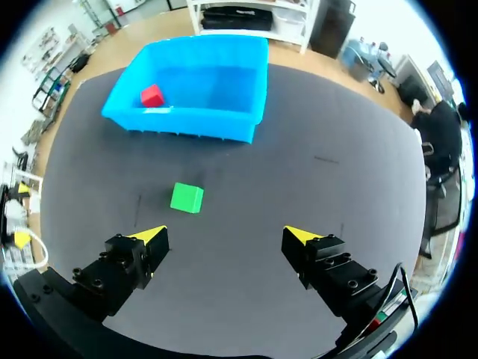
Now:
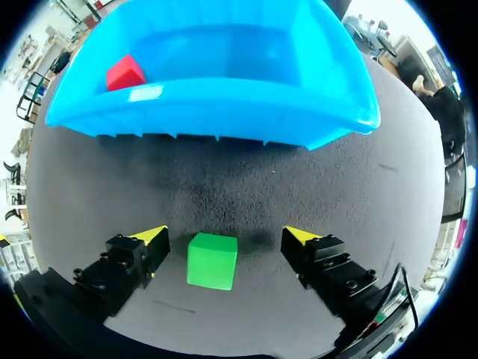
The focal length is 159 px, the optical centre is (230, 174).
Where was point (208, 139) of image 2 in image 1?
[196, 137]
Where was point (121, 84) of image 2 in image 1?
[150, 102]
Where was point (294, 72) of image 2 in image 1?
[251, 99]
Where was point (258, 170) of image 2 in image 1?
[219, 154]
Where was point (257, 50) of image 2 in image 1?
[231, 86]
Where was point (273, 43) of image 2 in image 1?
[243, 80]
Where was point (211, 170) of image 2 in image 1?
[195, 153]
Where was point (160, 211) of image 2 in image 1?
[165, 174]
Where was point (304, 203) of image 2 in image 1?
[246, 174]
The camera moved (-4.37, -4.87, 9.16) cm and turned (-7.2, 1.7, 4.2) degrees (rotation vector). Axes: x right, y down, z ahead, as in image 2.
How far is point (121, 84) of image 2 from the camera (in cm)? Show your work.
In image 1: (150, 102)
Lens distortion: too large to triangulate
Depth by eye ≈ 10.2 cm
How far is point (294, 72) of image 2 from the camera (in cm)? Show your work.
In image 1: (251, 99)
Lens distortion: too large to triangulate
Depth by eye ≈ 11.6 cm
